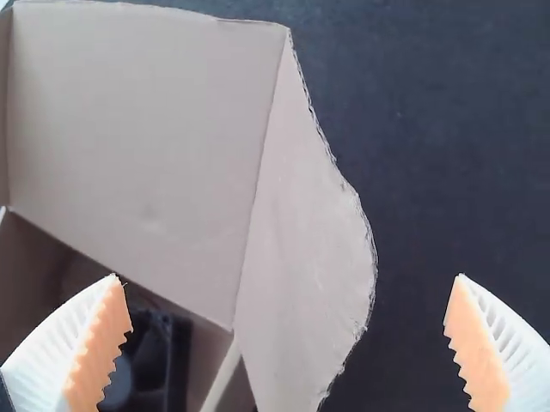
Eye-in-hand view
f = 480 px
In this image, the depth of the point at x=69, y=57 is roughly nineteen centimetres.
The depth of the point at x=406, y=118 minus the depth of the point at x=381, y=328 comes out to five centimetres.
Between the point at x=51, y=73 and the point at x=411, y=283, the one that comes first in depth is the point at x=51, y=73.
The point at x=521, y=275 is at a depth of twenty-eight centimetres.
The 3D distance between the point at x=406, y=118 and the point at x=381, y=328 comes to sixteen centimetres.
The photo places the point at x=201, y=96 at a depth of eighteen centimetres.
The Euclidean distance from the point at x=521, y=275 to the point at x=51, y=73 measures thirty-one centimetres.
